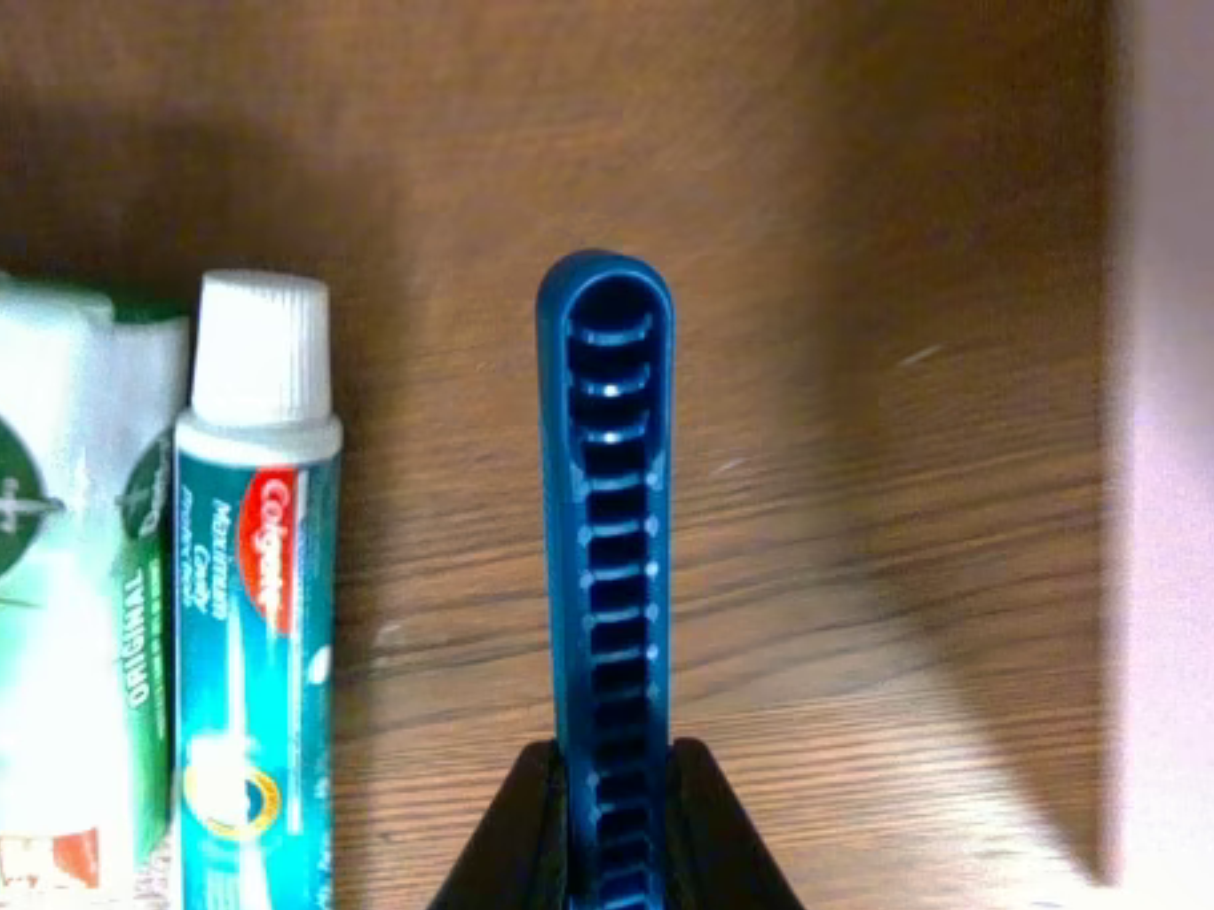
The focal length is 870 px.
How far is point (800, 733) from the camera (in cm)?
16.0
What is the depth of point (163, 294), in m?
0.13
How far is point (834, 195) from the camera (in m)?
0.14
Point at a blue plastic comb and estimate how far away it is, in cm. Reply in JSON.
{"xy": [608, 315], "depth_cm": 7.7}
